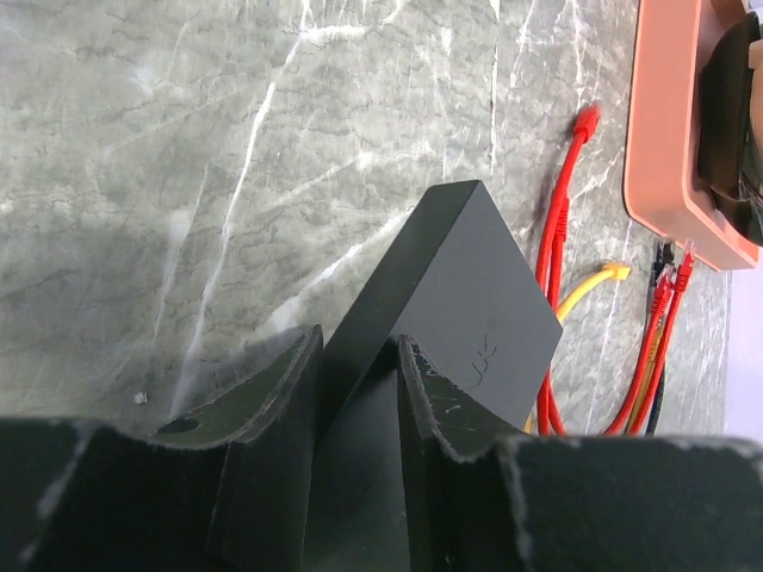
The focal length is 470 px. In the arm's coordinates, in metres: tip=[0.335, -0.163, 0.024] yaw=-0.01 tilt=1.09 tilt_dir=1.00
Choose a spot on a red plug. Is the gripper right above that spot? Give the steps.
Red plug: pixel (587, 122)
Spot straight below the gripper: (361, 344)
Offset right in the image ≈ 0.182 m
Offset up in the image ≈ 0.114 m
Image right, in the arm's axes = (cos(yaw), sin(yaw)) = (cos(-0.01), sin(-0.01)) = (1.000, -0.010)
Image up, in the arm's axes = (-sin(yaw), cos(yaw)) = (0.010, 1.000)
Move = offset right × image right + offset up × image up = 0.182 × (1.000, -0.010) + 0.114 × (0.010, 1.000) = (0.183, 0.112) m
Target = tip + move = (0.335, -0.163) + (0.183, 0.112) = (0.518, -0.051) m
Length of the move = √(0.183² + 0.112²) = 0.215 m
Lined up (within 0.02 m)? 0.215 ≥ 0.02, so no
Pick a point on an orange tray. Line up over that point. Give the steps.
Orange tray: pixel (680, 32)
Spot straight below the gripper: (361, 344)
Offset right in the image ≈ 0.288 m
Offset up in the image ≈ 0.198 m
Image right, in the arm's axes = (cos(yaw), sin(yaw)) = (cos(-0.01), sin(-0.01)) = (1.000, -0.010)
Image up, in the arm's axes = (-sin(yaw), cos(yaw)) = (0.010, 1.000)
Move = offset right × image right + offset up × image up = 0.288 × (1.000, -0.010) + 0.198 × (0.010, 1.000) = (0.290, 0.195) m
Target = tip + move = (0.335, -0.163) + (0.290, 0.195) = (0.625, 0.032) m
Length of the move = √(0.290² + 0.195²) = 0.349 m
Lined up before moving (within 0.02 m)? 0.349 ≥ 0.02, so no
